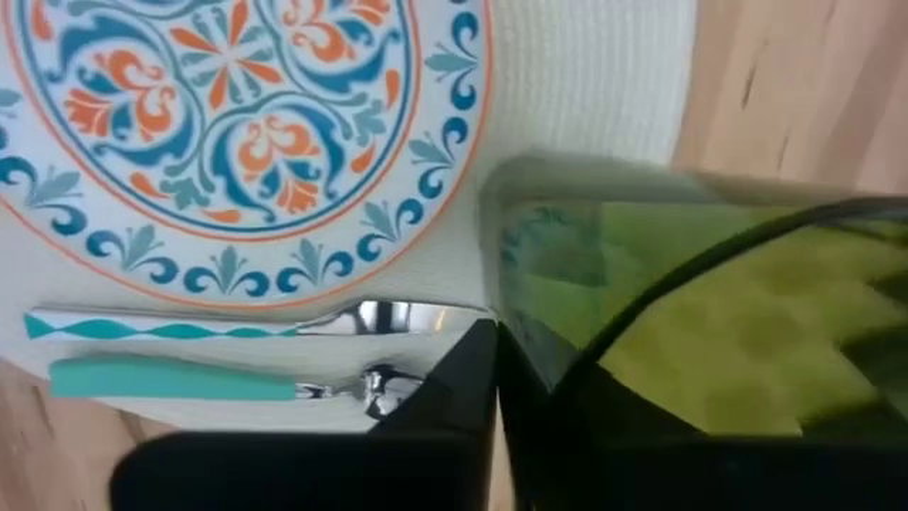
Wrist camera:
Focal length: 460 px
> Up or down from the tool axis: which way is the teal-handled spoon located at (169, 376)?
Down.
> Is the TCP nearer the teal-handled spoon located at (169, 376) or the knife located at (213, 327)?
The knife.
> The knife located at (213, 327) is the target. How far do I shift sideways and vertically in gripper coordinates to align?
Left 0.124 m / down 0.048 m.
